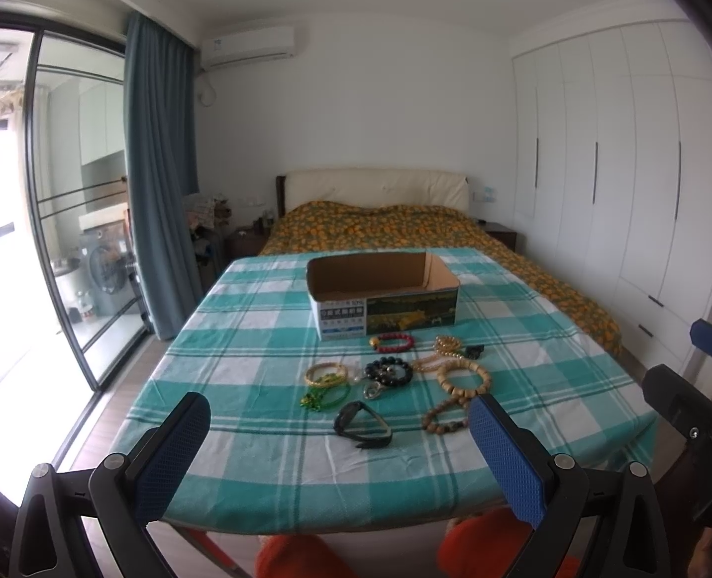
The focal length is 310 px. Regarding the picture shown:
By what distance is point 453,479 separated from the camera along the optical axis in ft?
0.950

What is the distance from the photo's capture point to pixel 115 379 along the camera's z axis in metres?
1.448

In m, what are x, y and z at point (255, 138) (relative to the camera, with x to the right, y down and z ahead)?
(-0.891, -1.392, 2.478)

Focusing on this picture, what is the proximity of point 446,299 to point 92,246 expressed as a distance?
284.9 centimetres

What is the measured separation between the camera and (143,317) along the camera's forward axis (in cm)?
183.9

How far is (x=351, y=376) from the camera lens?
0.470 metres

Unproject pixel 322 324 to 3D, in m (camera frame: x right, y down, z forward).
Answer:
(-0.061, 0.064, 0.553)

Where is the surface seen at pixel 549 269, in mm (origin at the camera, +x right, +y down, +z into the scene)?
(1795, -209, 2445)

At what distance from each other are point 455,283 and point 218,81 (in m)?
2.900

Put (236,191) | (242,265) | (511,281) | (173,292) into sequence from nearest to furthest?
(511,281), (242,265), (173,292), (236,191)

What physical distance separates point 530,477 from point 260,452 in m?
0.347

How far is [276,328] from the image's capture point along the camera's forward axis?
23.85 inches

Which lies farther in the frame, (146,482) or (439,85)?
(439,85)

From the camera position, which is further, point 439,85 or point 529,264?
point 439,85

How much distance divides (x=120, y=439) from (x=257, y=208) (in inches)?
105.80

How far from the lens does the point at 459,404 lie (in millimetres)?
400

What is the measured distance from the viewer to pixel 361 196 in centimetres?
259.7

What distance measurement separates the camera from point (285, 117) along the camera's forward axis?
2424 millimetres

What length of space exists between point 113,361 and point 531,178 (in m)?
3.852

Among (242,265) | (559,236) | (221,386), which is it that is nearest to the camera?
(221,386)

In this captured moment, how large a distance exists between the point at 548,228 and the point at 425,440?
278.6cm

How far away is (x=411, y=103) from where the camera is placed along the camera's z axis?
8.091ft
